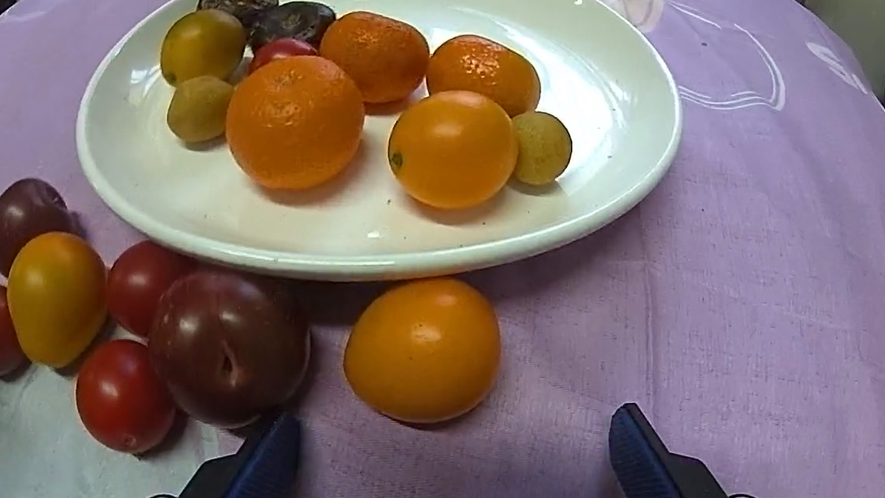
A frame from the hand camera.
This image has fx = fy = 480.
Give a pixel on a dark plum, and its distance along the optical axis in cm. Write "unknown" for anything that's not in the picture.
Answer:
<228, 349>, 10 centimeters
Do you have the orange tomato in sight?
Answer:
Yes
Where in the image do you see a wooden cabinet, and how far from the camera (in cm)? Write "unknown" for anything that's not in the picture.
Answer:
unknown
